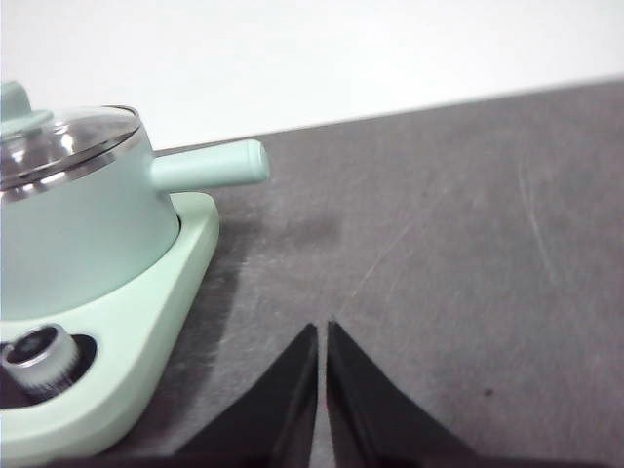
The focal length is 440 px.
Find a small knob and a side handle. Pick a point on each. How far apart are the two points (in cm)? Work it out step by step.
Small knob: at (17, 106), depth ≈ 28.7 cm
Side handle: at (210, 165), depth ≈ 30.4 cm
Offset in the image plane ≈ 12.7 cm
Depth offset = 30.4 - 28.7 = 1.7 cm
Total distance = √(offset in the image plane² + depth offset²) = √(12.7² + 1.7²) = 12.8 cm
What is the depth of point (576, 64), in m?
0.639
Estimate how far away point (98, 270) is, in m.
0.286
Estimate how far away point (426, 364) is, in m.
0.267
